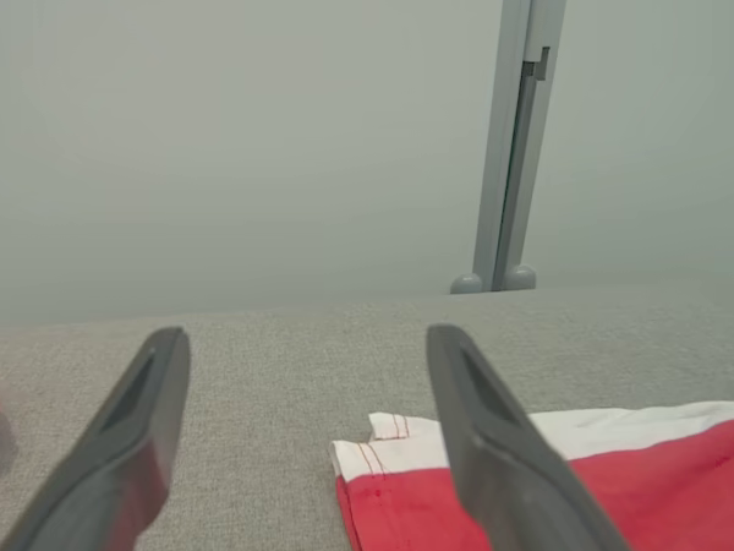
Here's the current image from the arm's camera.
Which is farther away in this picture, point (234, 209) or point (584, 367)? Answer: point (234, 209)
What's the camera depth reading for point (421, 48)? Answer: 65.0 cm
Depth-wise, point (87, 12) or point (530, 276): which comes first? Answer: point (87, 12)
